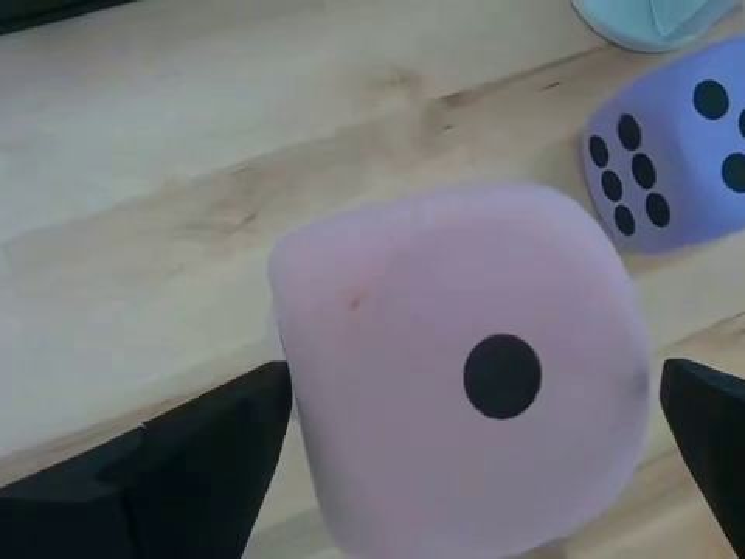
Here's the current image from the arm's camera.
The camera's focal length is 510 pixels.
<question>Is the straight-line separation between the purple die at pixel (708,140) and the gripper's fingertips more than 30 centimeters?</question>
<answer>nope</answer>
<question>Which way must the purple die at pixel (708,140) move to reach the pink die at pixel (460,323), left or right?</question>
<answer>left</answer>
<question>Camera-relative depth: does the pink die at pixel (460,323) move closer or farther to get to the purple die at pixel (708,140)?</question>
<answer>farther</answer>
<question>Relative to the purple die at pixel (708,140), is the pink die at pixel (460,323) up or down in the image?</question>
<answer>down</answer>
